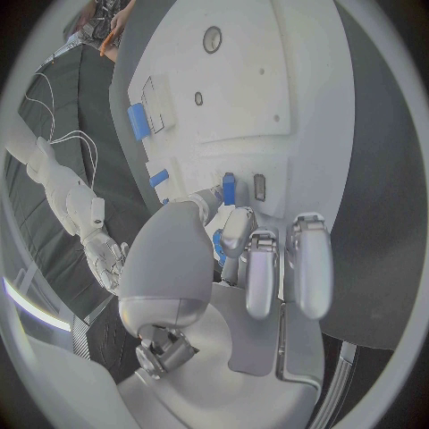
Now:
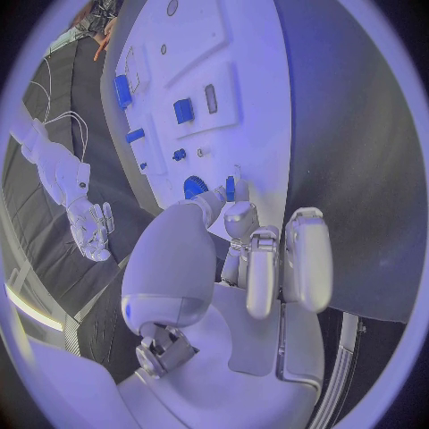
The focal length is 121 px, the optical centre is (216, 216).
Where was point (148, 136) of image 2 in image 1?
[173, 177]
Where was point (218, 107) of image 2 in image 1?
[267, 198]
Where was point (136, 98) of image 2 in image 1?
[157, 135]
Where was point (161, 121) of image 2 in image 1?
[190, 172]
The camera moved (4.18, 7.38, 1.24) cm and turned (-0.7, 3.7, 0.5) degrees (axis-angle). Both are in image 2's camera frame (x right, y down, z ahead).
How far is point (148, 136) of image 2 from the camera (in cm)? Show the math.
In image 1: (173, 177)
Lens distortion: too large to triangulate
Depth: about 20.4 cm
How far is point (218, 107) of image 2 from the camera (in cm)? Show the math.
In image 1: (267, 198)
Lens distortion: too large to triangulate
Depth: about 10.6 cm
